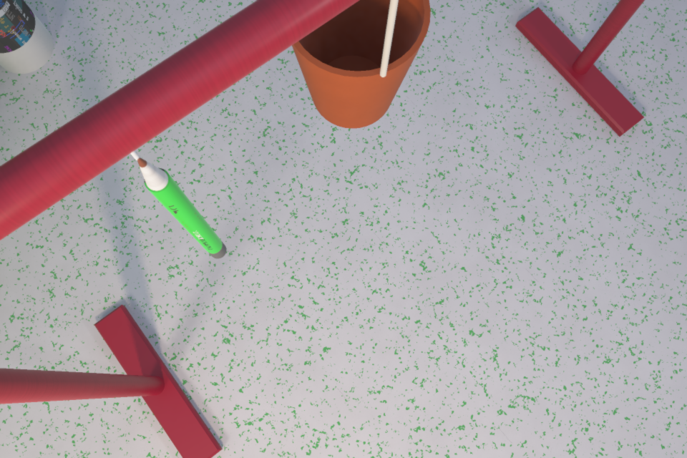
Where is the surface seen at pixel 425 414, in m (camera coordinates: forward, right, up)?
(0.546, 0.074, -0.168)

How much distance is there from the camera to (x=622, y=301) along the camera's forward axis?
0.57 m

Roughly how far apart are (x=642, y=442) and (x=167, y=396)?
0.43m

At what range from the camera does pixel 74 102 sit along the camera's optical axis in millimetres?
618

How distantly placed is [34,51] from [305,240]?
0.33 meters

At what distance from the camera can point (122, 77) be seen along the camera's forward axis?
62.6 centimetres

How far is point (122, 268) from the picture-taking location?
576 millimetres

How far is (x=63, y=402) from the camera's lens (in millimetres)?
544

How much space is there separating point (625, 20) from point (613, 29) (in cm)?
1.5

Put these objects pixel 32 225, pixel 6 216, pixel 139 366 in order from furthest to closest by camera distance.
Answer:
pixel 32 225 > pixel 139 366 > pixel 6 216

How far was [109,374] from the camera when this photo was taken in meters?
0.42

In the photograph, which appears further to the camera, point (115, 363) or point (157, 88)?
point (115, 363)

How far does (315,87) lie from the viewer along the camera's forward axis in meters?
0.32

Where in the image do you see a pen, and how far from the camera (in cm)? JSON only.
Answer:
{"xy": [181, 207], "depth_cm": 24.2}

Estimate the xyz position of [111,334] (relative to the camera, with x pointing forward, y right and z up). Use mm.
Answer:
(548, -210, -96)

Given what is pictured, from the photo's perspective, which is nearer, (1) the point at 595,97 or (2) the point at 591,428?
(2) the point at 591,428

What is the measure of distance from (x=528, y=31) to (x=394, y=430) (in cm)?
42.5

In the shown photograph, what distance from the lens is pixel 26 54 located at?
1.972 feet
